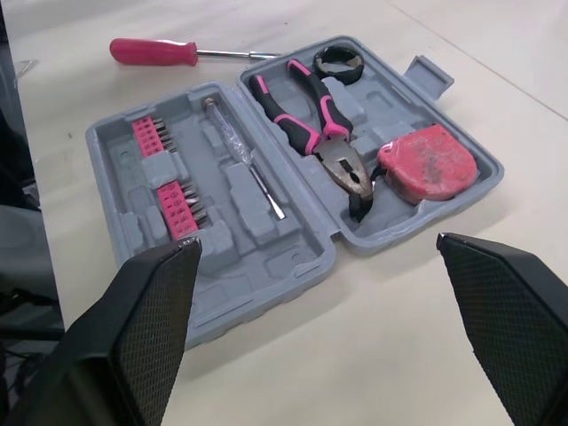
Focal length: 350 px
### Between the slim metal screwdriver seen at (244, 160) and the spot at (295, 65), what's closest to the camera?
the slim metal screwdriver seen at (244, 160)

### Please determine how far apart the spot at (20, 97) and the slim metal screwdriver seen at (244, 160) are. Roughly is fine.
258 millimeters

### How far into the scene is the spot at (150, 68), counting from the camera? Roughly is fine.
355 millimeters

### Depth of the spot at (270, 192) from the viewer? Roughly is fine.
241 millimeters

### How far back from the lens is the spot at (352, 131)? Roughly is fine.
271 millimeters

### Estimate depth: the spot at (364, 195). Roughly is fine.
232 millimeters

